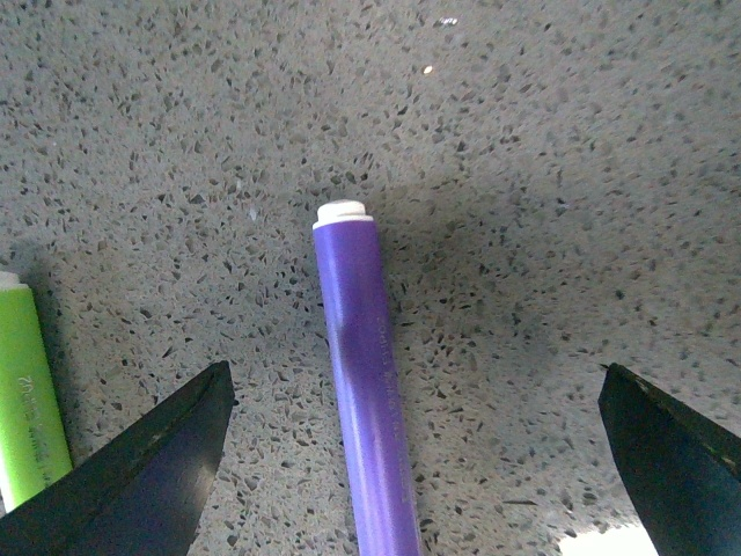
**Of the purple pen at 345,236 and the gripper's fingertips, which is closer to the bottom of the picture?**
The gripper's fingertips are nearer the bottom of the picture than the purple pen at 345,236.

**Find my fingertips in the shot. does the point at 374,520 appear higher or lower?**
In the shot, the point at 374,520 appears lower than the fingertips.

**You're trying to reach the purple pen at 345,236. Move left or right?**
From what I can see, left.

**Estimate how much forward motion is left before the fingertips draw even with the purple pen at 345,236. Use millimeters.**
The purple pen at 345,236: 21 mm.

